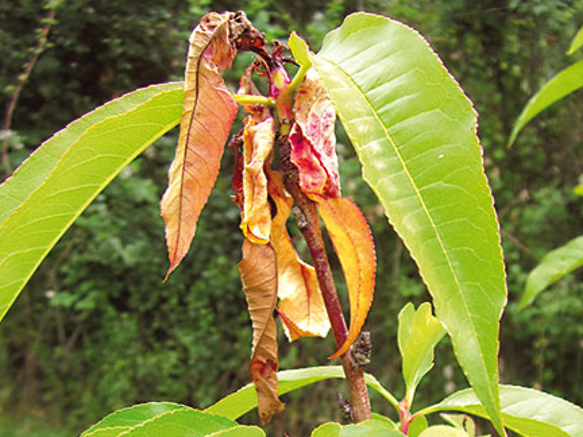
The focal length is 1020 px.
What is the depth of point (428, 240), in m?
0.269
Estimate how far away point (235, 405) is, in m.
0.323
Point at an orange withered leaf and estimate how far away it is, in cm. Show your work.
Pixel: (199, 131)
Edge pixels: (169, 274), (223, 12)
Apparent size = sqrt((223 - 169)**2 + (274 - 12)**2) = 268 px
Real size ~ 7.5 cm
Distance = focal length * real size / apparent size = 1020 * 7.5 / 268 = 28.5 cm
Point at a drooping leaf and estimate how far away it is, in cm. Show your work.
Pixel: (425, 176)
Edge pixels: (361, 14), (502, 434)
Apparent size = sqrt((502 - 361)**2 + (434 - 14)**2) = 443 px
Real size ~ 11.8 cm
Distance = focal length * real size / apparent size = 1020 * 11.8 / 443 = 27.2 cm
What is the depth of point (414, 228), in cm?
26.9
